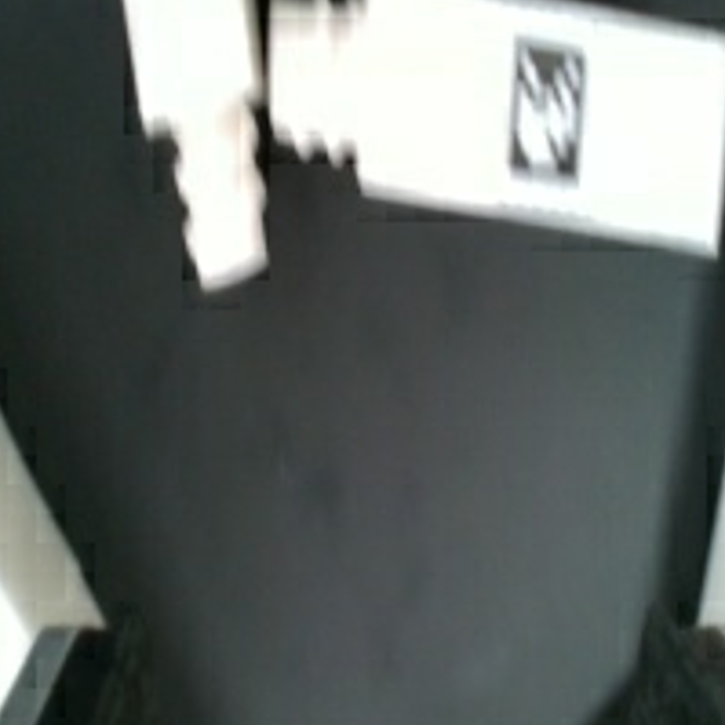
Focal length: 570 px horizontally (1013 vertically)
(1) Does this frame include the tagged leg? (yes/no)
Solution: Yes.
